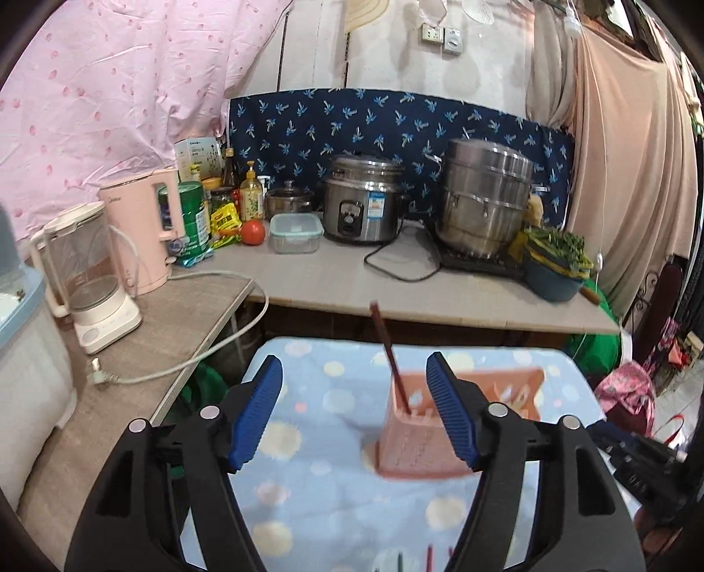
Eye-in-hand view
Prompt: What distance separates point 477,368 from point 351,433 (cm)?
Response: Close to 26.2 cm.

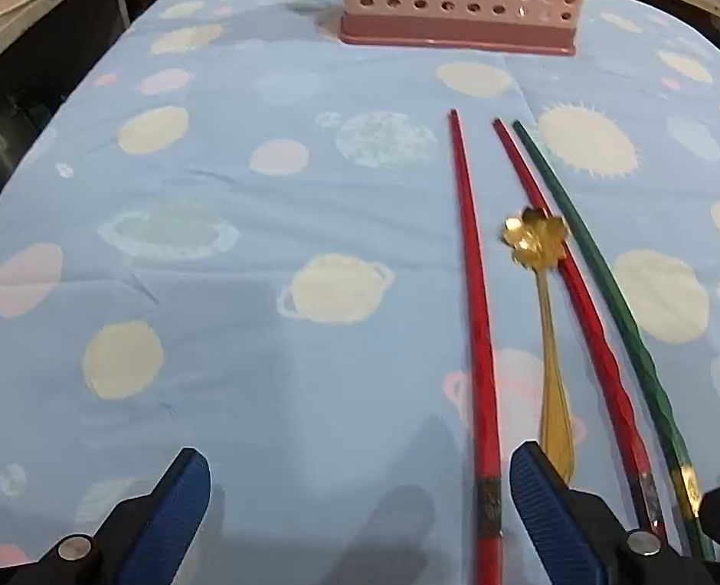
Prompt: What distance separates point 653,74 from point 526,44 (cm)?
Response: Close to 11.8 cm.

